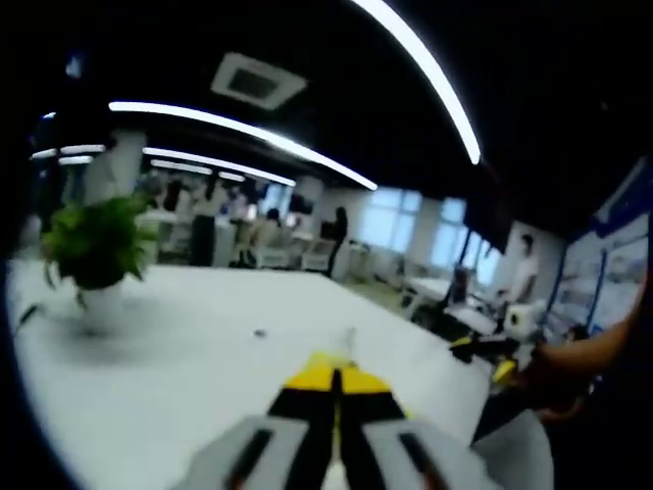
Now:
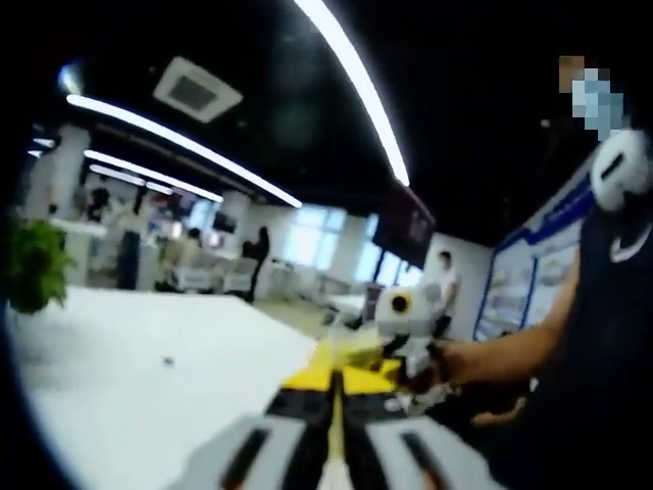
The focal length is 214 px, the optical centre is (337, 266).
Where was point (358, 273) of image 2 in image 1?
[434, 256]
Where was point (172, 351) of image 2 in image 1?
[261, 324]
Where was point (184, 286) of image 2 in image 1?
[261, 264]
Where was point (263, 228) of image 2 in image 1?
[340, 209]
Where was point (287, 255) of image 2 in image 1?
[364, 237]
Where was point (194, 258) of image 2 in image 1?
[271, 238]
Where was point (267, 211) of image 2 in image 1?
[343, 193]
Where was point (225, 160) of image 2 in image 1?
[295, 146]
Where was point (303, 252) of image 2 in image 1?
[380, 234]
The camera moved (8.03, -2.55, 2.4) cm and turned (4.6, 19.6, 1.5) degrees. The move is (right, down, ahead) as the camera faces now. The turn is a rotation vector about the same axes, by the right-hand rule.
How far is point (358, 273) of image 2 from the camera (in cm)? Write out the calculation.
Match in image 1: (434, 256)
Lens distortion: too large to triangulate
Depth: about 469.6 cm
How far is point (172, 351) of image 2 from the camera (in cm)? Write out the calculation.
Match in image 1: (261, 324)
Lens distortion: too large to triangulate
Depth: about 46.1 cm
